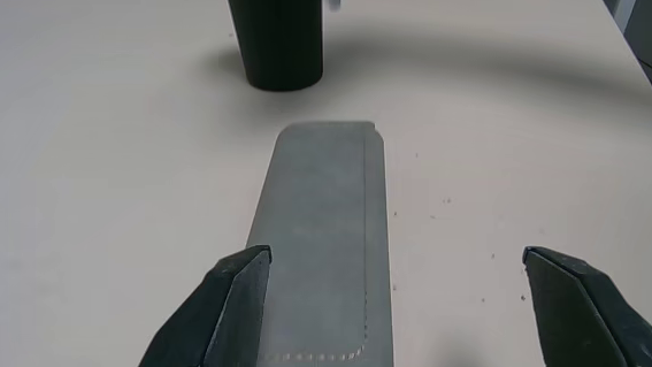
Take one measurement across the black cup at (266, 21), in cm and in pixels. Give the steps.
Real size ≈ 6.0 cm
Endpoints: (236, 29), (321, 8)
Size in the image = √((321 - 236)² + (29 - 8)²) = 88 px
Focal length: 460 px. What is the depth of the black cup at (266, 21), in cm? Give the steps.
Depth = focal length × real size / size in the image = 460 × 6.0 / 88 = 31.4 cm
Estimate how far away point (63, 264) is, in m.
0.199
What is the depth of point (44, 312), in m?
0.179
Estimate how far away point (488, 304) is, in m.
0.180
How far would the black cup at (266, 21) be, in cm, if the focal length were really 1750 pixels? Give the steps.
Depth = focal length × real size / size in the image = 1750 × 6.0 / 88 = 119.3 cm
